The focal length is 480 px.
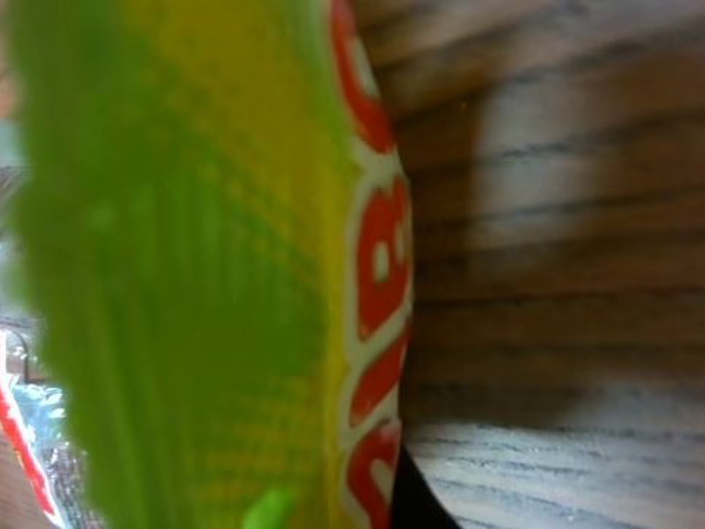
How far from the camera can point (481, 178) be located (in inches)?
3.31

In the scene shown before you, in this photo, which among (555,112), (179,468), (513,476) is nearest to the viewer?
(179,468)

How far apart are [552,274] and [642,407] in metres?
0.028

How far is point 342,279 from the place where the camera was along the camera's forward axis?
6.9cm

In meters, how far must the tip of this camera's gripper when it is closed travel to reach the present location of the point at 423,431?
0.023

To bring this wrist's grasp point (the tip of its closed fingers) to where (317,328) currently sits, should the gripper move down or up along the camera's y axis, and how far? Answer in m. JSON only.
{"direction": "up", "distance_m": 0.026}

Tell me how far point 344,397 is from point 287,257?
0.022 meters

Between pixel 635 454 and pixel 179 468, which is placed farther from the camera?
pixel 635 454

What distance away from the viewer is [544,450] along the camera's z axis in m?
0.095

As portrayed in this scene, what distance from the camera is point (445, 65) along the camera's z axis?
8.1 cm

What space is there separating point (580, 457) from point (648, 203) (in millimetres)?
49

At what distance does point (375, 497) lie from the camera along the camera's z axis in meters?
0.063

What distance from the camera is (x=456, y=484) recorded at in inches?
4.10

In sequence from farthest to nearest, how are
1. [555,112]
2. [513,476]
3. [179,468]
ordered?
1. [513,476]
2. [555,112]
3. [179,468]

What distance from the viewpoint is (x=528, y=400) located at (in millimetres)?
93

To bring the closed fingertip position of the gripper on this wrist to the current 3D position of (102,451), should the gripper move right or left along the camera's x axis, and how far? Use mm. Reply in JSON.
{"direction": "left", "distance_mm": 22}

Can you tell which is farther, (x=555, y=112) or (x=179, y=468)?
(x=555, y=112)

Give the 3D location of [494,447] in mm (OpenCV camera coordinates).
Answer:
(29, 37, 98)

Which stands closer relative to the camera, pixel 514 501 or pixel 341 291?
pixel 341 291

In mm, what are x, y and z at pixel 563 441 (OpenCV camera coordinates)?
(40, 34, 93)

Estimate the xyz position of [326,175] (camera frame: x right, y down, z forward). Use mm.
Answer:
(-4, -13, 68)

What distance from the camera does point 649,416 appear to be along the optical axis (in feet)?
0.280

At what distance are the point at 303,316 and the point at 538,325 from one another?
47 millimetres

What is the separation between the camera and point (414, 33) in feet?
0.265

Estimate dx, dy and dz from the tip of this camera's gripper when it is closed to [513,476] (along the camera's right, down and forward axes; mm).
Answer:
(39, 9, 4)

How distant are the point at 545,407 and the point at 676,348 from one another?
2.4cm

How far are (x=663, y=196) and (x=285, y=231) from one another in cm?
5.8
